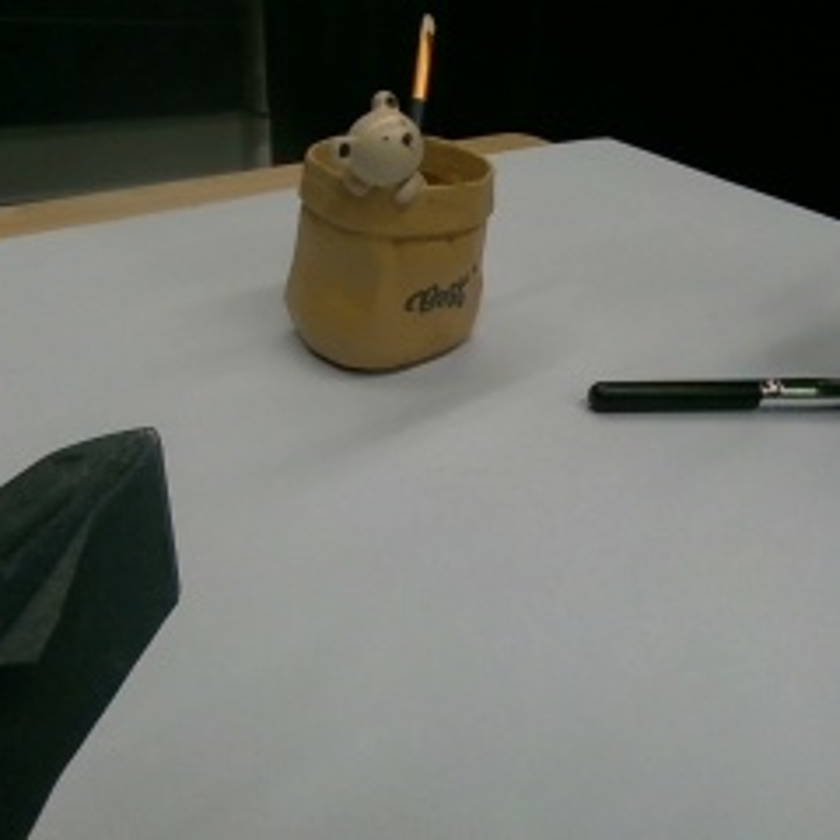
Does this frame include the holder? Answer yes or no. yes
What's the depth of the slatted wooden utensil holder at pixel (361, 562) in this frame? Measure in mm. no slatted wooden utensil holder in view
